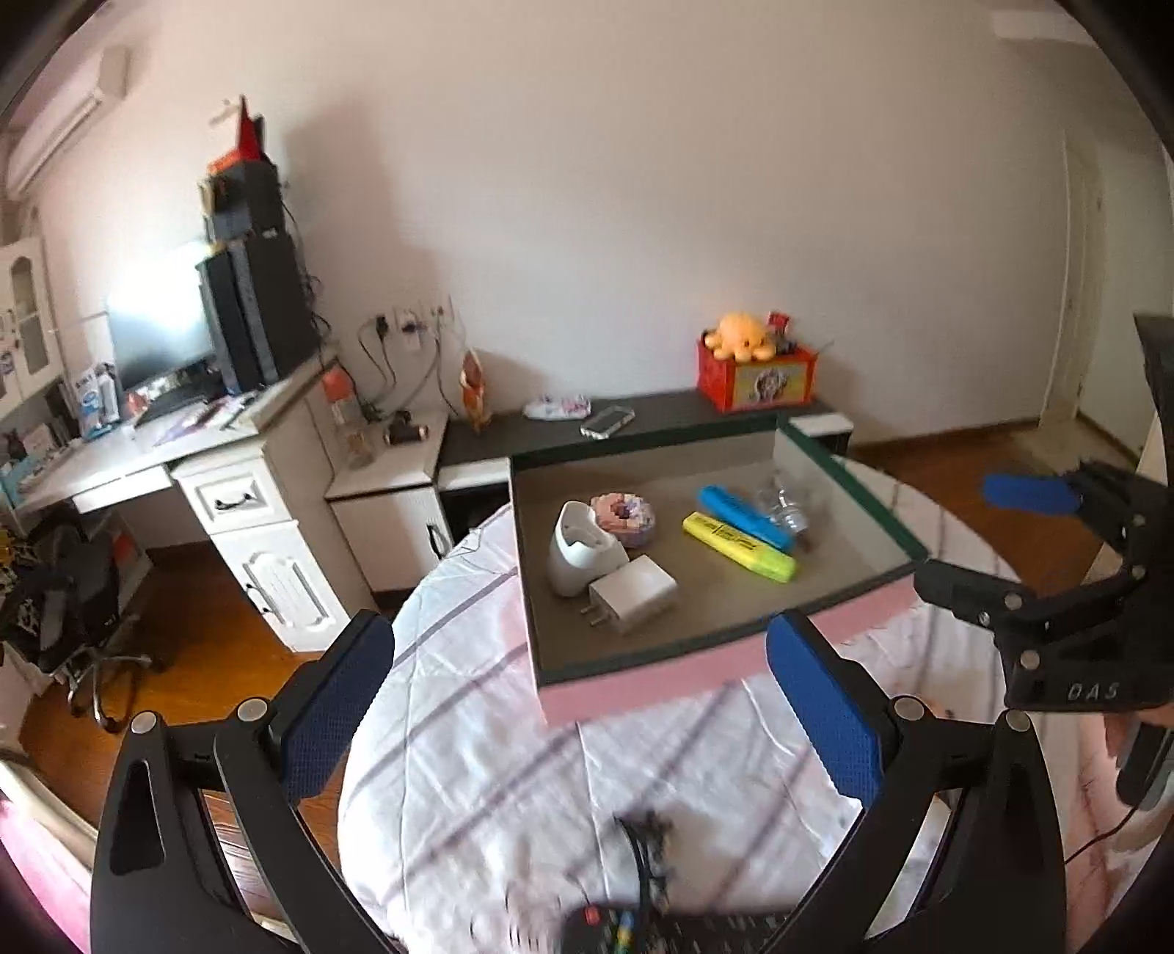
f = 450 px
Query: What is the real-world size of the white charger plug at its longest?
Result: about 5.7 cm
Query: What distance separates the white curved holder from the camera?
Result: about 29.4 cm
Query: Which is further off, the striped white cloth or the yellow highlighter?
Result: the yellow highlighter
